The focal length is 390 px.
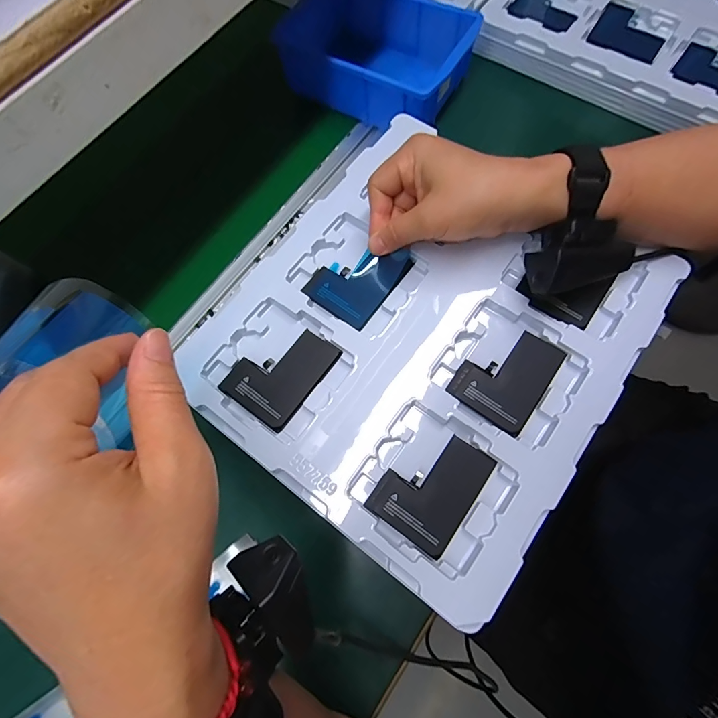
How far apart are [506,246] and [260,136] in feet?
1.478

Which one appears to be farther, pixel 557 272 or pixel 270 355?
pixel 270 355

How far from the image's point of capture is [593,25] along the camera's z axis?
44.7 centimetres

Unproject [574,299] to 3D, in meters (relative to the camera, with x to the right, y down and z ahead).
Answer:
(0.166, -0.046, 0.300)

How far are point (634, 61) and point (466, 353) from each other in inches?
16.46

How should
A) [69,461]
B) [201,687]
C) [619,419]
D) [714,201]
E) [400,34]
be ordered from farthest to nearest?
1. [400,34]
2. [619,419]
3. [714,201]
4. [201,687]
5. [69,461]

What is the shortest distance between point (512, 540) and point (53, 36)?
37.7cm

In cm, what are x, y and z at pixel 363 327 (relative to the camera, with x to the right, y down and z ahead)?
(0.3, -2.4, 30.4)

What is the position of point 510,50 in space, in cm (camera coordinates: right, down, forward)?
(17.8, -36.3, 45.7)

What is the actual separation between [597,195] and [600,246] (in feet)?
0.108

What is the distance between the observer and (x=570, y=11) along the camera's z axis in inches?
18.25

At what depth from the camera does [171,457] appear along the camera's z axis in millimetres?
135

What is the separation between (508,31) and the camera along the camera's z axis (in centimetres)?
44.7

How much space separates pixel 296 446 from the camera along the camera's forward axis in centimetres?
27.2

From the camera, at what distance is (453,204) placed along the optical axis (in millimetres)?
259

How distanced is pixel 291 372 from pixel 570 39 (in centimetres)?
49.1

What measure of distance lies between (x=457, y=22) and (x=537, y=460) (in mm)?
467

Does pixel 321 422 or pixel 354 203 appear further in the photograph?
pixel 354 203

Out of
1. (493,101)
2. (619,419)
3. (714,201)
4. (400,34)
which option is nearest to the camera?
(714,201)

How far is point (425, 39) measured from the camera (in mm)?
459

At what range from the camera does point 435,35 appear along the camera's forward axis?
0.450 meters

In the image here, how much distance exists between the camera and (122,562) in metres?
0.114

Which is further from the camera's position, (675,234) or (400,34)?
(400,34)
